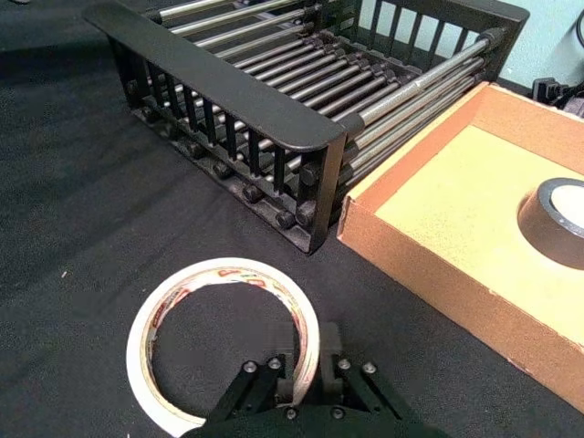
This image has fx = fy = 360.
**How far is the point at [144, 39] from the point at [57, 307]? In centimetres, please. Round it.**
Roughly 16 cm in a straight line.

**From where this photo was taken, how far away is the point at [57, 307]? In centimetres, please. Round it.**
19 cm, roughly.

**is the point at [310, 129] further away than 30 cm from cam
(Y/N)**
N

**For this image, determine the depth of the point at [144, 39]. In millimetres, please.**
I'd say 219 mm.

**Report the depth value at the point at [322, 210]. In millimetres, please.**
About 195 mm.

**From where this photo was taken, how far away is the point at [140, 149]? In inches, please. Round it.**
11 in from the camera.

